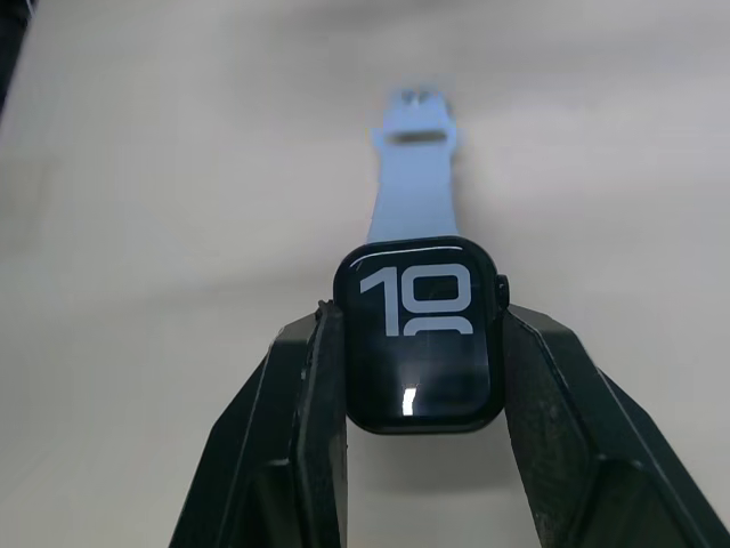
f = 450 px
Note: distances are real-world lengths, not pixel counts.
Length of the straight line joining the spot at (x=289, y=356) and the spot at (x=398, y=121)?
~11cm
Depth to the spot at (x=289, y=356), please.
Looks like 7cm.
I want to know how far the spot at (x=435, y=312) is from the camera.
I'd estimate 9cm.
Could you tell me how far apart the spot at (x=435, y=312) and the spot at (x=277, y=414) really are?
Roughly 4cm in a straight line.
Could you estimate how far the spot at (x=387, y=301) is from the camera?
It's roughly 10cm from the lens.
